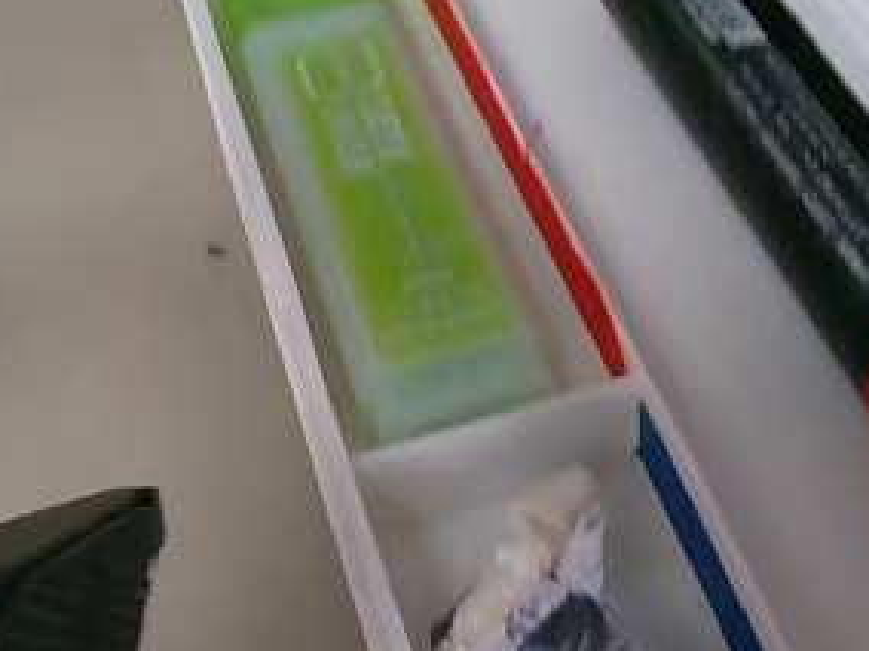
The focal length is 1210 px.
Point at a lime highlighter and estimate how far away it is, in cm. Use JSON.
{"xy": [436, 349], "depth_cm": 15.0}
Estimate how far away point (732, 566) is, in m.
0.135
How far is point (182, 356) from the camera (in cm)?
17.4
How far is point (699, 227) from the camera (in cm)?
17.6
